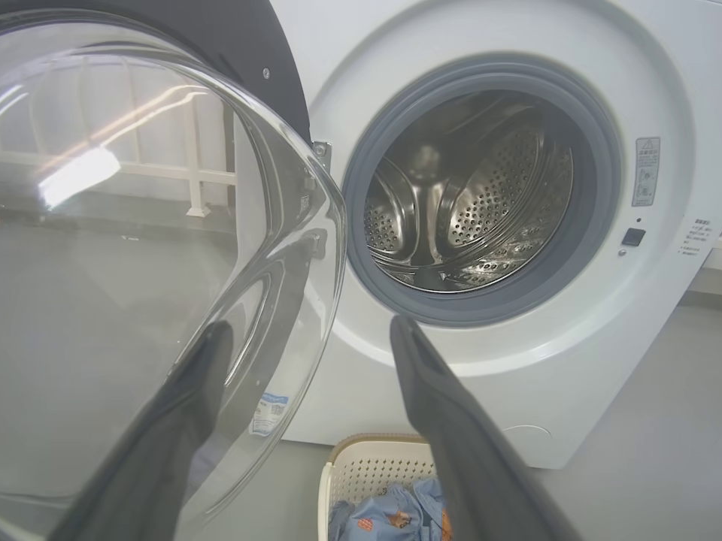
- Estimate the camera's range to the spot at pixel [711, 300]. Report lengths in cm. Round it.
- approximately 143 cm
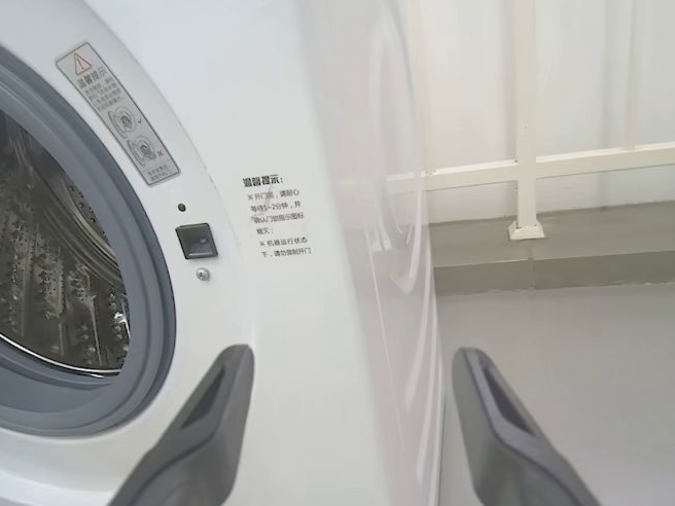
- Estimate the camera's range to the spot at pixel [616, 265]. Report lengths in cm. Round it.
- approximately 104 cm
